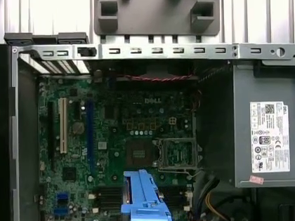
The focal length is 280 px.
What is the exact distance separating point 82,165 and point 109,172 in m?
0.044

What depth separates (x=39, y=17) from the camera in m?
0.449

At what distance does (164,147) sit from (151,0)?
0.241 meters

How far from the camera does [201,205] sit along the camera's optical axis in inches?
17.11

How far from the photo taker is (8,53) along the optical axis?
0.909 ft

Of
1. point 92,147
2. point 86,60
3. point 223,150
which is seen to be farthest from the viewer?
point 92,147

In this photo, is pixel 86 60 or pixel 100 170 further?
pixel 100 170

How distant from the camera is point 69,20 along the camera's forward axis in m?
0.454

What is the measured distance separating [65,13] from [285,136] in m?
0.369

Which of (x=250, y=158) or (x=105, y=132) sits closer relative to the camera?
(x=250, y=158)

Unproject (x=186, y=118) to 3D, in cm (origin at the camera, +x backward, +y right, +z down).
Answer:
(-44.7, 6.1, 1.4)

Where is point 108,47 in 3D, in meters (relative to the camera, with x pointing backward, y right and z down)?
(-0.286, -0.040, -0.064)

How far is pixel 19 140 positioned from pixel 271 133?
27.4 cm

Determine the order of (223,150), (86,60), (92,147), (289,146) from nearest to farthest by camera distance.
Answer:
(86,60) → (289,146) → (223,150) → (92,147)

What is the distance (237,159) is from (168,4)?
284 mm

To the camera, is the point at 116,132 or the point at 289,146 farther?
the point at 116,132

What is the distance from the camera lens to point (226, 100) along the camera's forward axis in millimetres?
330

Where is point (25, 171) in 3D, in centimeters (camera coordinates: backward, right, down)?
(-36.3, -16.7, 8.3)

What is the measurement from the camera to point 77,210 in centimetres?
42.1

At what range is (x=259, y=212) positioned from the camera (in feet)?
1.478

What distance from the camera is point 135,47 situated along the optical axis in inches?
11.35

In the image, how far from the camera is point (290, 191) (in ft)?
1.097

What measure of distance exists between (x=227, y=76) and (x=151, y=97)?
145 mm
